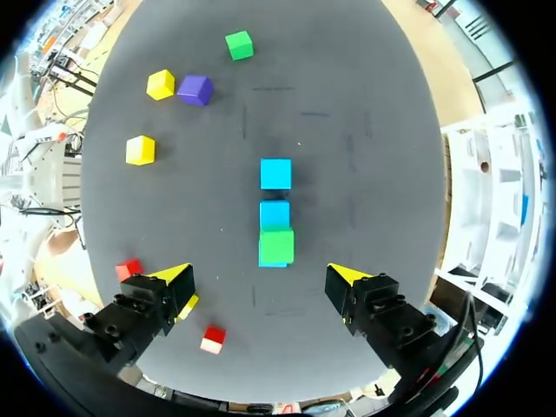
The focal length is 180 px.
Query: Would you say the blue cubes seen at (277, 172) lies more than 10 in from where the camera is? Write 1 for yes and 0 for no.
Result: 0
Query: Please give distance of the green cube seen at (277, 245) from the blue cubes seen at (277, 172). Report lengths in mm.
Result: 72 mm
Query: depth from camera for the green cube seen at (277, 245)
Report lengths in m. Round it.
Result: 0.15 m
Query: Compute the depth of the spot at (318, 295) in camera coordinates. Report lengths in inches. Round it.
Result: 9 in
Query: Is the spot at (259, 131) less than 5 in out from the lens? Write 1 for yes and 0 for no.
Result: 0
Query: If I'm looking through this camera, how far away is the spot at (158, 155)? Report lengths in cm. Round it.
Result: 21 cm
